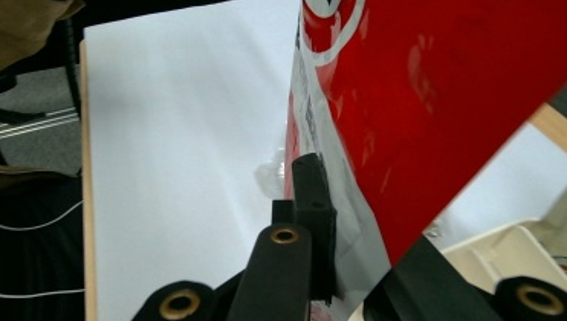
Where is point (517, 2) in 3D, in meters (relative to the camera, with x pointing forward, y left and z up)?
(0.037, -0.027, 0.018)

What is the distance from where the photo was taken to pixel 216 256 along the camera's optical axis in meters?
0.305

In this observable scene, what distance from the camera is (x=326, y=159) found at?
3.39 inches

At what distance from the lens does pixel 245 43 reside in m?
0.510

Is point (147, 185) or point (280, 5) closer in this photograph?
point (147, 185)

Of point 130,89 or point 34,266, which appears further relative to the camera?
point 130,89

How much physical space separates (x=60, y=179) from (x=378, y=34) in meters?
0.540

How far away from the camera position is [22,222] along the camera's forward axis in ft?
1.349

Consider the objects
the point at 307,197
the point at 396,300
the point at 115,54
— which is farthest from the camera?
the point at 115,54

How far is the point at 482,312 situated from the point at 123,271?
1.022 feet

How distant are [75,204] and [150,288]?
0.771 feet

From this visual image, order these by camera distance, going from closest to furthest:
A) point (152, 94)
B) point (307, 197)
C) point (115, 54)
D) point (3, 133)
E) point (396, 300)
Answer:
1. point (396, 300)
2. point (307, 197)
3. point (152, 94)
4. point (115, 54)
5. point (3, 133)

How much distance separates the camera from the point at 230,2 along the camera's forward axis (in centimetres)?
58.9

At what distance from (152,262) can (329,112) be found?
0.277 meters

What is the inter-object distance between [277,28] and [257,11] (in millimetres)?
62

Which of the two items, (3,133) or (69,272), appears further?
(3,133)

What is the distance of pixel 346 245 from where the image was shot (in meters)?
0.076

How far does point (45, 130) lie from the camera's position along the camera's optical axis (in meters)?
1.306

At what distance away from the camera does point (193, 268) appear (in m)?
0.299

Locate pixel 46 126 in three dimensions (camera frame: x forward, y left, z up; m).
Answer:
(1.321, 0.932, 0.136)

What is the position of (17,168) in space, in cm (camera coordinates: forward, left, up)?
(44.6, 35.2, -1.1)

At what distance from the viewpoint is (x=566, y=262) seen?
23.9 cm

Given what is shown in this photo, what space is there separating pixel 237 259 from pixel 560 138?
0.407 m
